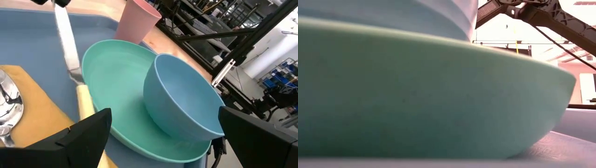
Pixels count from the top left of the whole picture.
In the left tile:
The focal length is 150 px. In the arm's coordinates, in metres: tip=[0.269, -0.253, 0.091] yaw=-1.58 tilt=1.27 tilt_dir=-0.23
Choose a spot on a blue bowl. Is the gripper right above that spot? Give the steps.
Blue bowl: at (181, 100)
Where the gripper would land: (107, 158)
Gap right in the picture ≈ 0.116 m
Gap up in the picture ≈ 0.132 m
Picture right, in the arm's axes = (cos(yaw), sin(yaw)) = (cos(-1.58), sin(-1.58)) = (-0.009, -1.000)
Picture up, in the arm's axes = (-sin(yaw), cos(yaw)) = (1.000, -0.009)
Move = gap right · picture right + gap up · picture up = 0.116 · (-0.009, -1.000) + 0.132 · (1.000, -0.009) = (0.131, -0.117) m
Goal = tip + move = (0.269, -0.253) + (0.131, -0.117) = (0.400, -0.370) m
Distance to move = √(0.131² + (-0.117)²) = 0.176 m
Lined up (within 0.02 m)? 0.176 ≥ 0.02, so no
